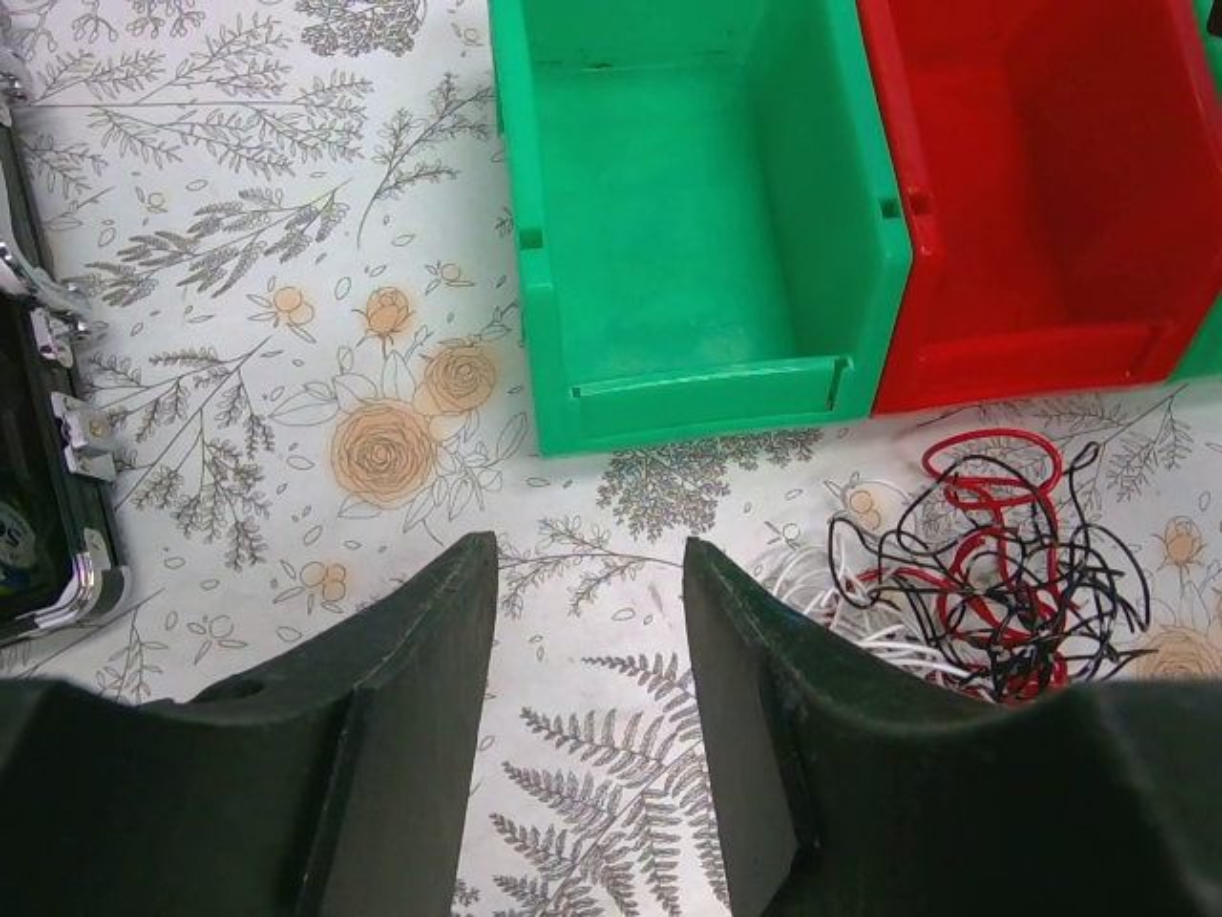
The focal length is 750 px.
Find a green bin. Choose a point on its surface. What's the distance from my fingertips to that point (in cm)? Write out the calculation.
Where the fingertips would meet: pixel (589, 556), depth ≈ 14.9 cm
Green bin: pixel (715, 253), depth ≈ 30.6 cm
Forward = object depth - fingertip depth = 30.6 - 14.9 = 15.7 cm
Right of the fingertips ≈ 5.0 cm
Down from the fingertips ≈ -10.5 cm
Straight-line distance = √(forward² + right² + down²) = √(15.7² + 5.0² + (-10.5)²) = 19.5 cm
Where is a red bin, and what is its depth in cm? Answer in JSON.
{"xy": [1054, 125], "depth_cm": 30.9}
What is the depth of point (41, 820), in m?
0.032
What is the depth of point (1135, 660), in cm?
29.4
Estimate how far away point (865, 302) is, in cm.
24.2
